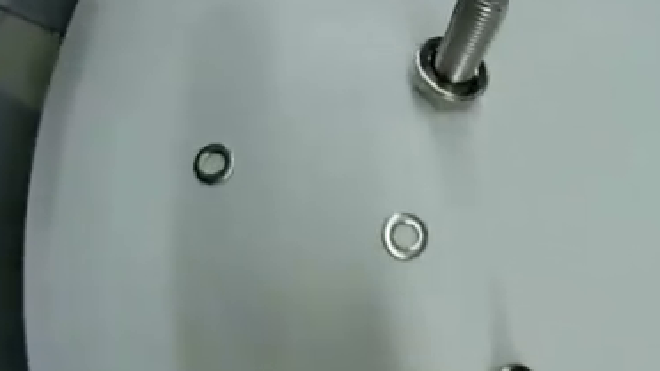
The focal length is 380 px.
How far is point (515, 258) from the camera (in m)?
0.150
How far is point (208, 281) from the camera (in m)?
0.151
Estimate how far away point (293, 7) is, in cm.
18.1
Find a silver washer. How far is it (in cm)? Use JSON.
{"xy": [403, 219], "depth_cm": 15.5}
